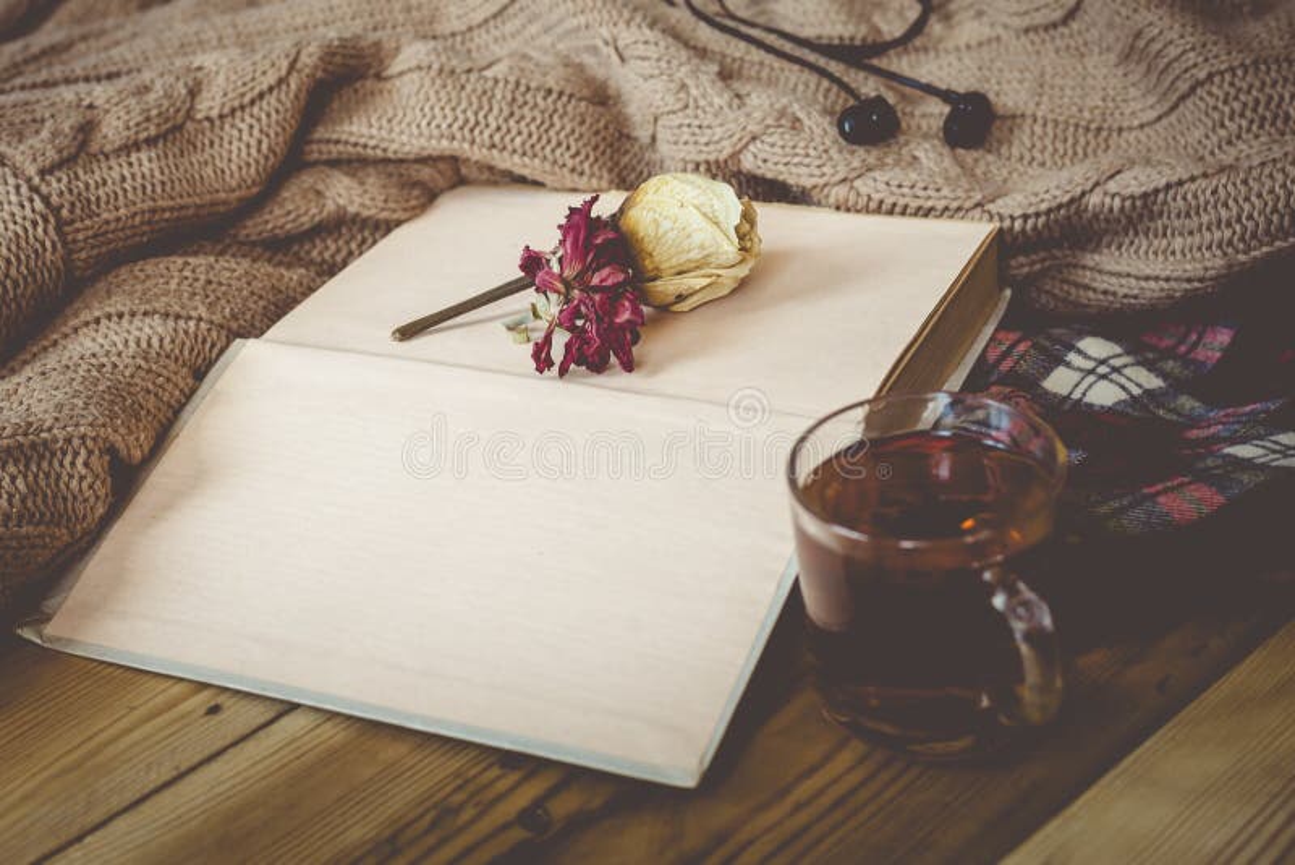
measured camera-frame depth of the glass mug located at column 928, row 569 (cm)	42.7
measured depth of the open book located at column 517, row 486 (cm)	52.5
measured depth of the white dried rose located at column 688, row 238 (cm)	56.8
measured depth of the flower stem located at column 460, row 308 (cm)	58.7
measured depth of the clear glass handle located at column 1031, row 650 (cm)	42.2
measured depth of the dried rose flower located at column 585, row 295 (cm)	55.3
